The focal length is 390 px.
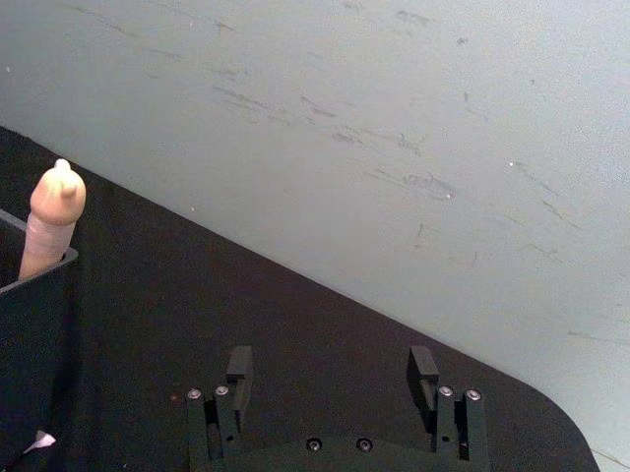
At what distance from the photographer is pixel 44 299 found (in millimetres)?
155

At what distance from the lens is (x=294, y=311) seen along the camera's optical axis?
1.268 feet

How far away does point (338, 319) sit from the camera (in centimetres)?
39.8

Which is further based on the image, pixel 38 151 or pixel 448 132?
pixel 38 151

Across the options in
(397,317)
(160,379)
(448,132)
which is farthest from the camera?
(397,317)

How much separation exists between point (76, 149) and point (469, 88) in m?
0.465

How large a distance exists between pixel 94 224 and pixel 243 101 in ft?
0.654

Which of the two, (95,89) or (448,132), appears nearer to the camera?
(448,132)

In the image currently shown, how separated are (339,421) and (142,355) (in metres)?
0.159

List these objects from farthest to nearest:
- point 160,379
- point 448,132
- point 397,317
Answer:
point 397,317, point 448,132, point 160,379

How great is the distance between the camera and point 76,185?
5.46 inches

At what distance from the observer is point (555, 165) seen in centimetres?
34.8

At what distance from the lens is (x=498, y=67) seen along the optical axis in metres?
0.334

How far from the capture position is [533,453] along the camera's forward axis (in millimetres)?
342

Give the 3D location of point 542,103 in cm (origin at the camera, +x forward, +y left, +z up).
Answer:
(33.4, -20.0, 11.5)

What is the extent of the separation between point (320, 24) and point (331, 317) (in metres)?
0.285

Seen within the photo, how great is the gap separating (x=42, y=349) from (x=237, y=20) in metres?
0.340

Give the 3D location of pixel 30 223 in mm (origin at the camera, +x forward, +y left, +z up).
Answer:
(144, 106, 5)

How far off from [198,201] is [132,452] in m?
0.292

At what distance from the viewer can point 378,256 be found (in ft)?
1.401

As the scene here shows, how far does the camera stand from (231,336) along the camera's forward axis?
0.333 m

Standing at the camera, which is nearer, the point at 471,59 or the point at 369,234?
the point at 471,59

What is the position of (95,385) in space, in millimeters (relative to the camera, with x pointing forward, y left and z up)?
(259, 147, -101)
